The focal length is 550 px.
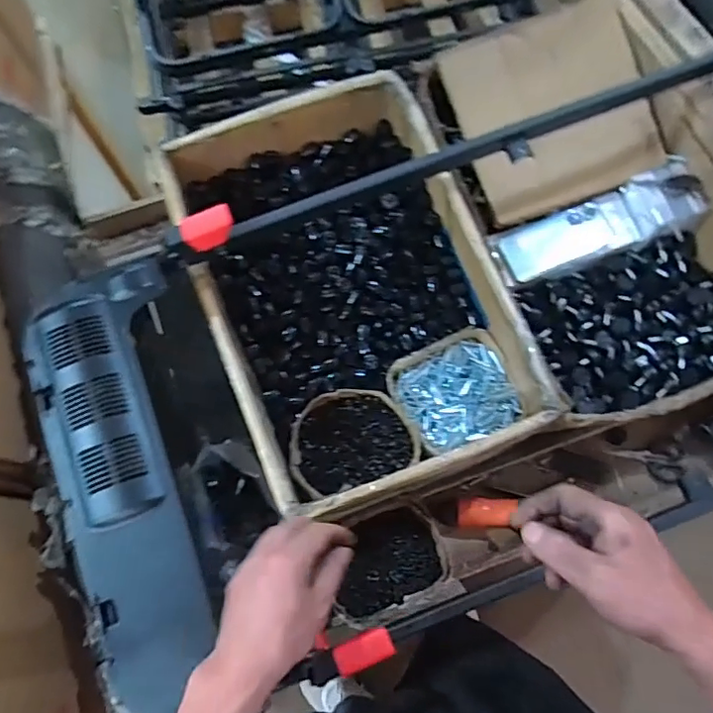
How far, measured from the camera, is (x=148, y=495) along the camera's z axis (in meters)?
0.562

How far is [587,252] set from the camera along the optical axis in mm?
811

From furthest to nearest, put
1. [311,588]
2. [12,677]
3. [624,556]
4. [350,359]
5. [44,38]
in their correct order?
[44,38], [350,359], [12,677], [311,588], [624,556]

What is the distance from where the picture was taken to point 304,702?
1.228m

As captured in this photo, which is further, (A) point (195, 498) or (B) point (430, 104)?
(B) point (430, 104)

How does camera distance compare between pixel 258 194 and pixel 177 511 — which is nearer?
pixel 177 511

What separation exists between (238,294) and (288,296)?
0.237 feet

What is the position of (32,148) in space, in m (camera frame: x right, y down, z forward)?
(-0.447, -0.284, 0.800)

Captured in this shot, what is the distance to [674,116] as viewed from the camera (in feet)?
2.637

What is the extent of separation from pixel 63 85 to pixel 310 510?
3.200 ft

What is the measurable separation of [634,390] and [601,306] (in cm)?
13.1

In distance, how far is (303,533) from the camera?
47.8 cm

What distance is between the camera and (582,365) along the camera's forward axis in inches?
30.82

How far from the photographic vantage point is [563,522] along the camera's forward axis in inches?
17.58

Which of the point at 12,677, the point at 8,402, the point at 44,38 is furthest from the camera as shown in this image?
the point at 44,38

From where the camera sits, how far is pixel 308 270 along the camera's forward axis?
2.660 feet

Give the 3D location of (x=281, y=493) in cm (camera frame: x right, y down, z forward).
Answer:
(-8.4, 15.5, 61.1)

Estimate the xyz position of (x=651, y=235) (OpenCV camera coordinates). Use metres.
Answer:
(0.416, -0.168, 0.797)

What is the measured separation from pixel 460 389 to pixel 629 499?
30.4cm

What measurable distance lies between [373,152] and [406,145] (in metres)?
0.052

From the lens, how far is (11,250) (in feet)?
2.306

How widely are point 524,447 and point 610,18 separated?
0.618 m

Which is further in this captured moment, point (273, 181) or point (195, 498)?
point (273, 181)
